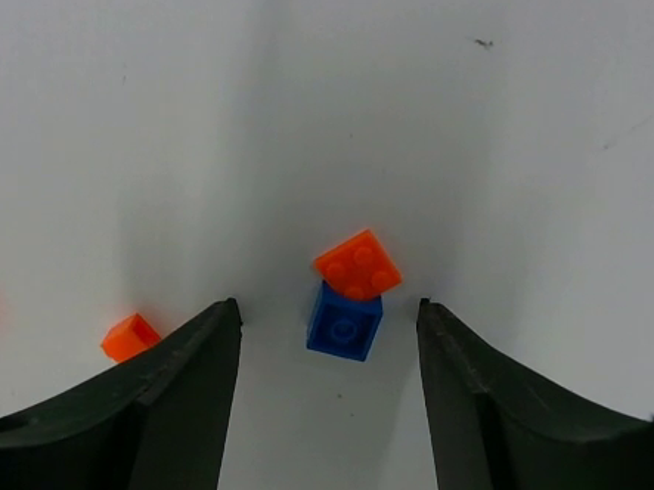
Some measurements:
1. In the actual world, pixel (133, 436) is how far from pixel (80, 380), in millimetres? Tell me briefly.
The direct distance between pixel (133, 436) and pixel (80, 380) works out to 93 mm.
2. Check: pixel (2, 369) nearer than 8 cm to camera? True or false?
False
